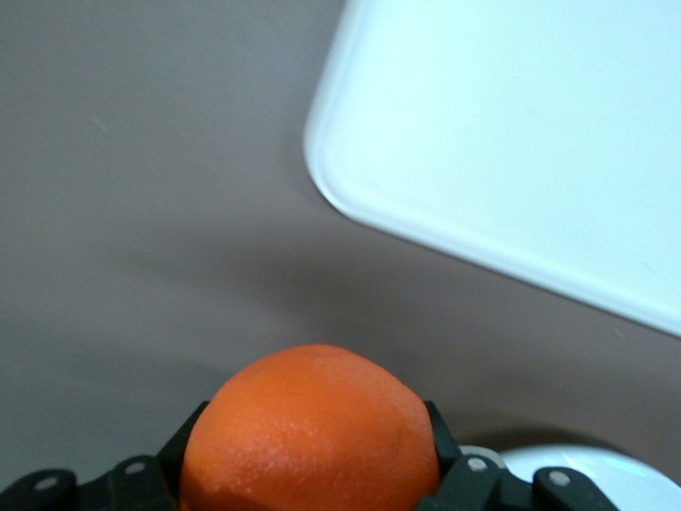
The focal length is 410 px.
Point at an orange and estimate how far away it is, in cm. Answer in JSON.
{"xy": [313, 428], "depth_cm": 10.5}
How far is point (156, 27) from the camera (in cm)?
18.3
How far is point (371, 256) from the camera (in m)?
0.213
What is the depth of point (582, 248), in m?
0.216
